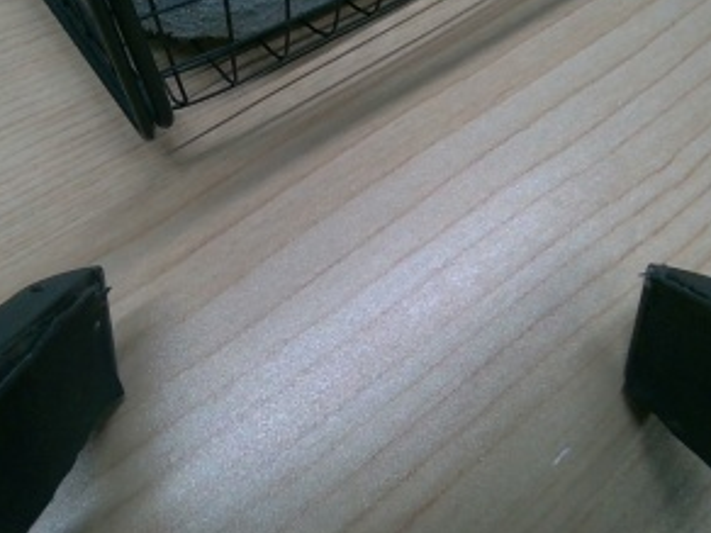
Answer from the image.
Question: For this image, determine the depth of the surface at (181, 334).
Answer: 10.1 cm

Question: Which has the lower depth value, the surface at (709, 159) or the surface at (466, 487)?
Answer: the surface at (466, 487)

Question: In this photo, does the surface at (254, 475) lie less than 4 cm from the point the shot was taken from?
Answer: no

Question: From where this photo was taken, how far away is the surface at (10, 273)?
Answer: 10.4 cm

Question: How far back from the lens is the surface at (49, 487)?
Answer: 6.8 cm

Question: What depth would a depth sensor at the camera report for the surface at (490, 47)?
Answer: 13.8 cm

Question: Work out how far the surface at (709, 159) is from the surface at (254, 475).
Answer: 12.0 cm

